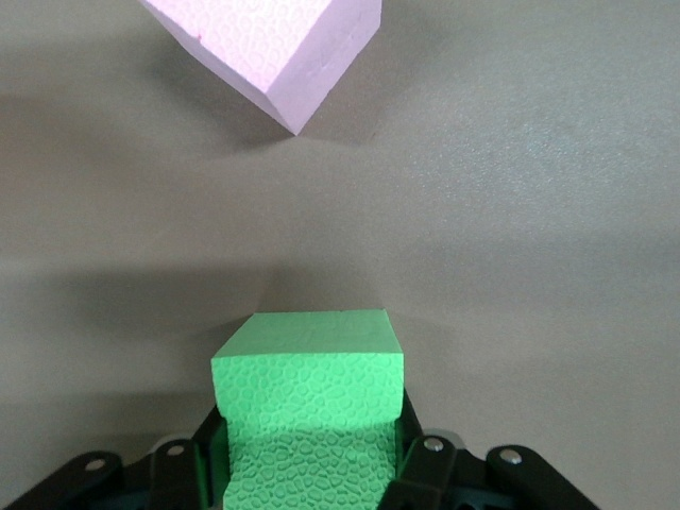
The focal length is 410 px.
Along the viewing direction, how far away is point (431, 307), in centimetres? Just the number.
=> 18.6
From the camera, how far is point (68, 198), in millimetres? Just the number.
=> 187
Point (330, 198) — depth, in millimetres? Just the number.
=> 183
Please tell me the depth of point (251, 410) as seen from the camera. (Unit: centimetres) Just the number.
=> 12.7
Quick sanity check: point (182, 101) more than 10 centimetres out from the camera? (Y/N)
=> Y
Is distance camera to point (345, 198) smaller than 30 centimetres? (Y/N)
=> Y
